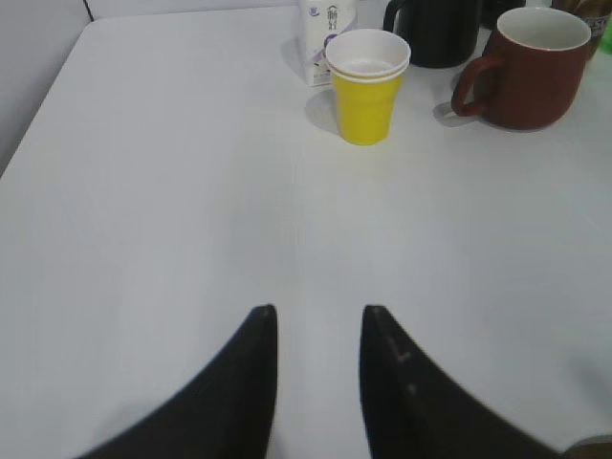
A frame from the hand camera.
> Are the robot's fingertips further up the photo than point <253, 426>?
yes
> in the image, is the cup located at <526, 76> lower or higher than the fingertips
higher
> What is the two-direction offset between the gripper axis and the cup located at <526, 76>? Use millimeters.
183 millimeters right, 39 millimeters up
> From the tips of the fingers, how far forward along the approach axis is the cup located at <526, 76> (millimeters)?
322 millimeters
